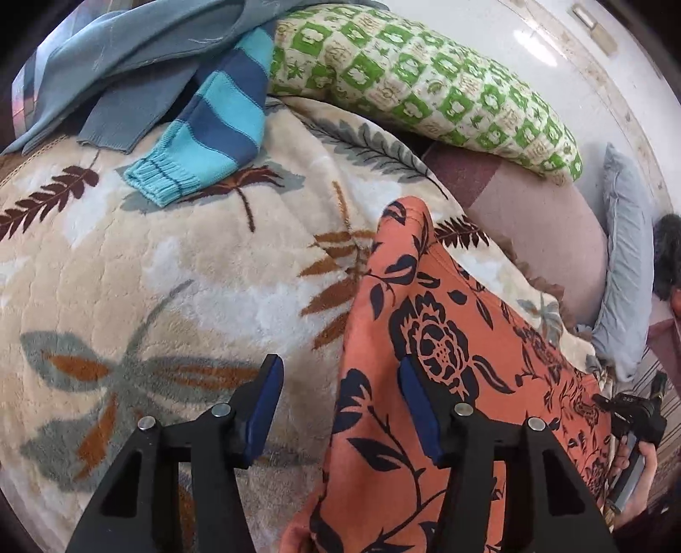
Of the surface at [428, 157] and the surface at [387, 323], the one farther from the camera is the surface at [428, 157].
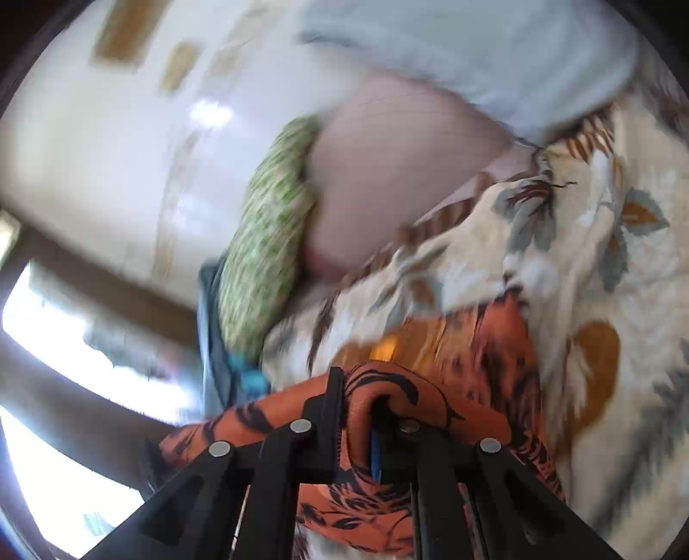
Of the surface at [128, 310] and the surface at [537, 142], the one farther from the camera is the surface at [128, 310].
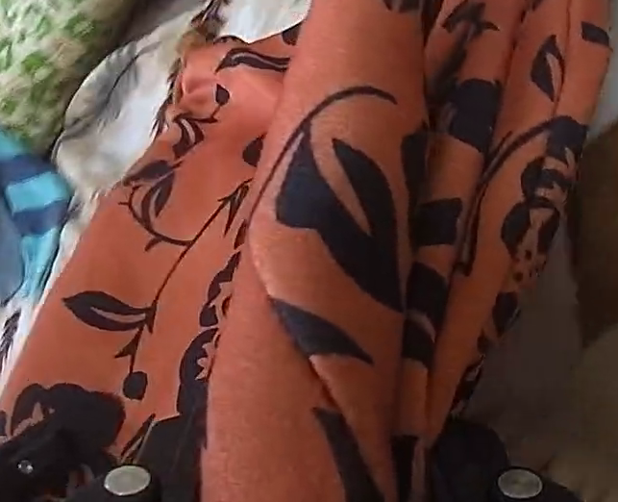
Of the surface at [579, 216] and the surface at [391, 117], the one farther from the camera is the surface at [579, 216].
